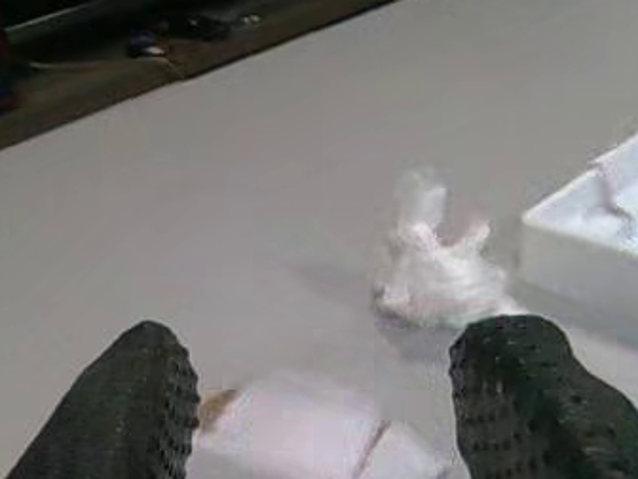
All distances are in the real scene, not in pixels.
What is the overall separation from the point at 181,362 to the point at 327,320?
0.250 m

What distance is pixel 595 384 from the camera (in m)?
0.079

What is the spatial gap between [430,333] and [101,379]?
253 millimetres

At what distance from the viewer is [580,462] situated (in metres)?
0.069

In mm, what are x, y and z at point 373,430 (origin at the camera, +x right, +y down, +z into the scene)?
(18, 62, 251)

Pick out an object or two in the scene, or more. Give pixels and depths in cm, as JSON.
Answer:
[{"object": "crumpled white wrapper", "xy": [308, 459], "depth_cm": 24.0}]

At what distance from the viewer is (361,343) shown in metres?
0.325

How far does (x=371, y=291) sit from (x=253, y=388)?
99 mm

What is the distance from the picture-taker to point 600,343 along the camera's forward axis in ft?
1.001

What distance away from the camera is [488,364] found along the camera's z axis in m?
0.092

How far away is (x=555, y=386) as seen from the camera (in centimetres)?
7.8

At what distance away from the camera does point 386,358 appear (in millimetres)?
314

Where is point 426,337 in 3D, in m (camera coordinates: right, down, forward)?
(0.044, 0.041, 0.321)

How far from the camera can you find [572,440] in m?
0.071
